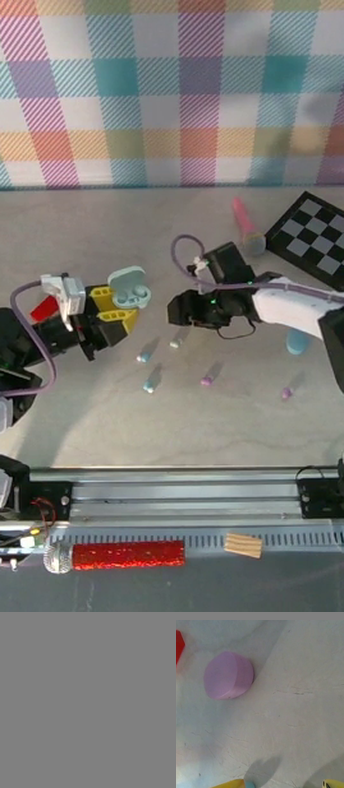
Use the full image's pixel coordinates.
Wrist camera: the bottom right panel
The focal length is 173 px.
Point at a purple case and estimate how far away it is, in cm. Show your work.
Location: (228, 675)
Edges: (229, 651), (229, 698)
Size in the image = 698 - 651 = 47 px
Real size ≈ 4.3 cm
Depth = focal length · real size / size in the image = 173 · 4.3 / 47 = 15.8 cm
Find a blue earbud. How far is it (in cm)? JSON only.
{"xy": [250, 787], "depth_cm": 17.5}
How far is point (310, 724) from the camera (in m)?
0.137
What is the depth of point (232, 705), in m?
0.196
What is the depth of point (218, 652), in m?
0.207
